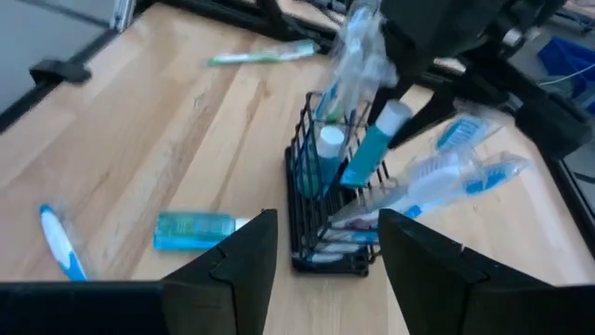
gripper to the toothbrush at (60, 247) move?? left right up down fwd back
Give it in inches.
Head 8.4 in to the left, 3.7 in down and 4.5 in forward.
